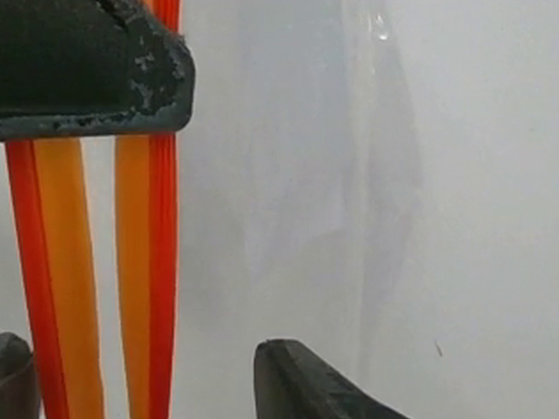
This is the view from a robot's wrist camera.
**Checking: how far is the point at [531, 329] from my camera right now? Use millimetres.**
388 millimetres

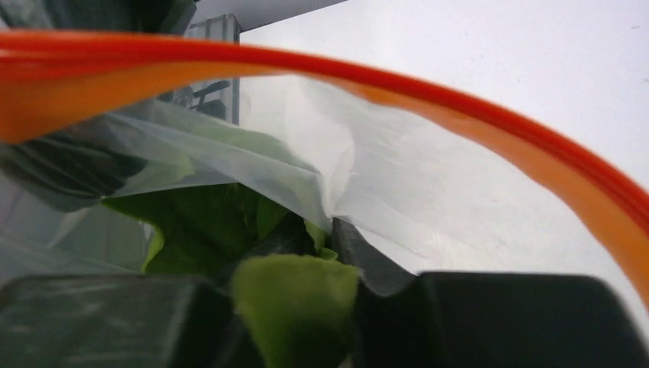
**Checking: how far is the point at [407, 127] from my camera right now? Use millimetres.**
359 millimetres

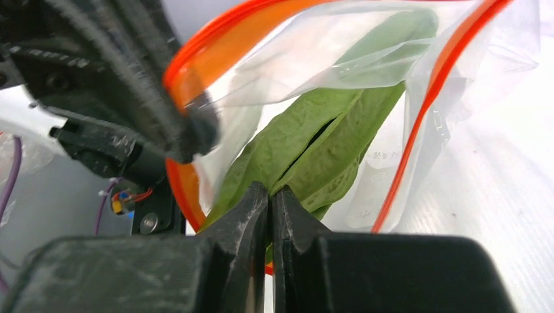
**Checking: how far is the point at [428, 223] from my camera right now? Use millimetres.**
260 millimetres

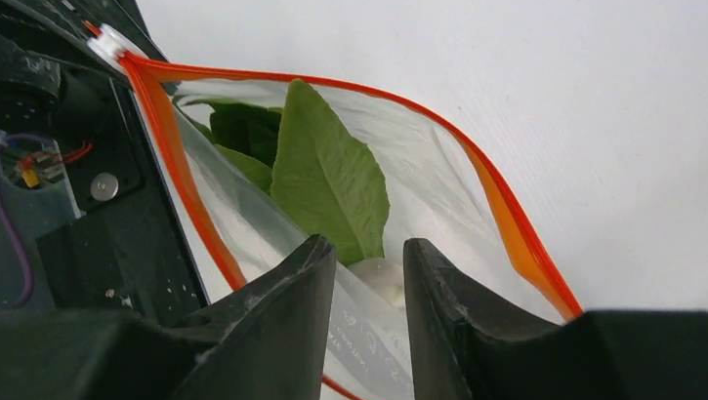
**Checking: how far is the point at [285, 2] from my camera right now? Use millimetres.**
462 millimetres

